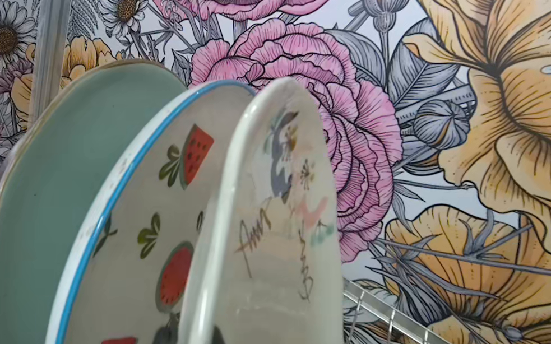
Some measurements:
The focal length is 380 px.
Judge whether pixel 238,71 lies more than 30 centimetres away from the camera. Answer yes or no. yes
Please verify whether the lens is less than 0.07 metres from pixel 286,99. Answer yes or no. no
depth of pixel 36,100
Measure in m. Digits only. 0.704
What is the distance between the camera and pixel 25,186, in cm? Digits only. 14.8
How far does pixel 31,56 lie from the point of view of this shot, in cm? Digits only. 65.5
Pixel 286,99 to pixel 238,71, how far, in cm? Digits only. 42.2
